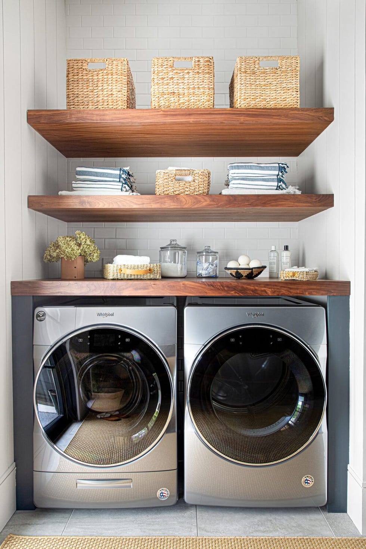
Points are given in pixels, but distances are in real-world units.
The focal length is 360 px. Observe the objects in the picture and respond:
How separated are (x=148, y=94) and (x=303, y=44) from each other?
38.2 inches

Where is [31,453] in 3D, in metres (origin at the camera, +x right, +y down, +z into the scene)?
(-0.65, 0.77, 1.55)

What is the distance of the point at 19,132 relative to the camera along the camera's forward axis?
165 cm

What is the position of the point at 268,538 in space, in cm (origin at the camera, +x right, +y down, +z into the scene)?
(34, 103, 141)

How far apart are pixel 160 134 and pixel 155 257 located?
2.44 feet

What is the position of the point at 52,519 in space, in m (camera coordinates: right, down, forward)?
(-0.55, 1.04, 1.53)

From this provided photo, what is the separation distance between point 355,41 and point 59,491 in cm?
226

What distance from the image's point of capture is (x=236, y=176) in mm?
1825

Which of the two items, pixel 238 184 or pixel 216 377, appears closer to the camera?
pixel 216 377

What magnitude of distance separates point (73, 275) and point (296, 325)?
1.11 metres

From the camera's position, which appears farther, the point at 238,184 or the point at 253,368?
the point at 238,184

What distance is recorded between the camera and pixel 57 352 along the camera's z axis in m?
1.54

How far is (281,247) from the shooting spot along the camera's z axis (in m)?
2.29

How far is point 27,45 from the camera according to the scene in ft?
5.73

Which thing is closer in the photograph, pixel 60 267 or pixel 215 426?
pixel 215 426

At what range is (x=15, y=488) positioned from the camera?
1567 mm

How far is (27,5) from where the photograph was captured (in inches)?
69.3

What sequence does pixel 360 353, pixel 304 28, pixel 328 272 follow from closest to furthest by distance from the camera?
1. pixel 360 353
2. pixel 328 272
3. pixel 304 28

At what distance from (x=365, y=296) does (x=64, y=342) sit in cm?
125

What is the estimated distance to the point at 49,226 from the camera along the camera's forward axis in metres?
2.04

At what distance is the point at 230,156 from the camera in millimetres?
2270

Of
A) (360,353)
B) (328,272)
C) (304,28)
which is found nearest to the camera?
(360,353)

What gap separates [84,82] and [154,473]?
1.83 meters
